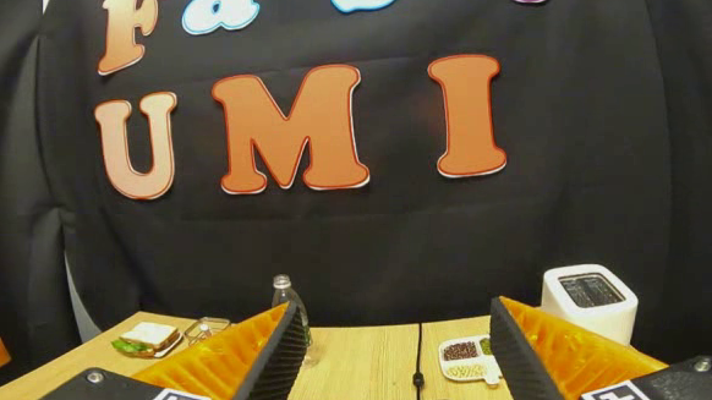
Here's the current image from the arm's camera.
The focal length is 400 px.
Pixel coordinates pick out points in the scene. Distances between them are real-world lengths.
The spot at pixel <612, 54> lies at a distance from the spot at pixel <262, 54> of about 0.88 m.
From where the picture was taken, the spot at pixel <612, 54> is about 0.75 m away.
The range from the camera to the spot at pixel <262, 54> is 0.88 m.
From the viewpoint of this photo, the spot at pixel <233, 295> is 0.98 m away.
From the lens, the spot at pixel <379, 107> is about 0.85 m away.
